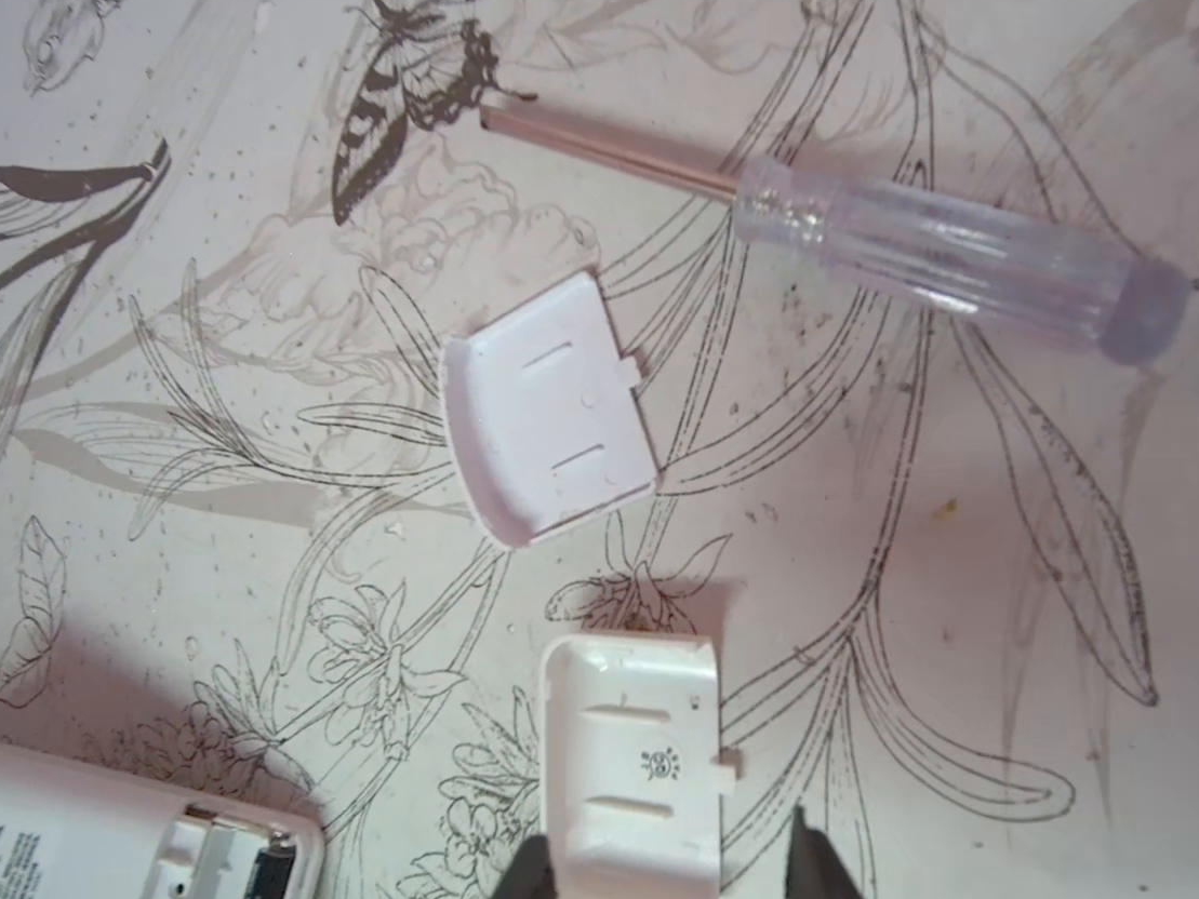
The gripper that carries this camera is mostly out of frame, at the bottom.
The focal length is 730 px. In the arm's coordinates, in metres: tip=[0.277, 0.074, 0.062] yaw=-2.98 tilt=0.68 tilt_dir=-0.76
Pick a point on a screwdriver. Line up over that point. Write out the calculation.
Screwdriver: at (1014, 272)
Spot straight below the gripper: (782, 748)
Gap right in the image ≈ 0.043 m
Gap up in the image ≈ 0.080 m
Image right, in the arm's axes = (cos(yaw), sin(yaw)) = (cos(-2.98), sin(-2.98)) = (-0.987, -0.161)
Image up, in the arm's axes = (-sin(yaw), cos(yaw)) = (0.161, -0.987)
Move = gap right * image right + gap up * image up = 0.043 * (-0.987, -0.161) + 0.080 * (0.161, -0.987) = (-0.030, -0.086) m
Goal = tip + move = (0.277, 0.074) + (-0.030, -0.086) = (0.247, -0.012) m
Length of the move = sqrt((-0.030)^2 + (-0.086)^2) = 0.091 m
Lined up before moving (within 0.02 m)? 0.091 >= 0.02, so no
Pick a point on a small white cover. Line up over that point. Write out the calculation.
Small white cover: at (538, 407)
Spot straight below the gripper: (782, 748)
Gap right in the image ≈ -0.054 m
Gap up in the image ≈ 0.066 m
Image right, in the arm's axes = (cos(yaw), sin(yaw)) = (cos(-2.98), sin(-2.98)) = (-0.987, -0.161)
Image up, in the arm's axes = (-sin(yaw), cos(yaw)) = (0.161, -0.987)
Move = gap right * image right + gap up * image up = -0.054 * (-0.987, -0.161) + 0.066 * (0.161, -0.987) = (0.064, -0.056) m
Goal = tip + move = (0.277, 0.074) + (0.064, -0.056) = (0.341, 0.018) m
Length of the move = sqrt(0.064^2 + (-0.056)^2) = 0.085 m
Lined up before moving (within 0.02 m)? 0.085 >= 0.02, so no
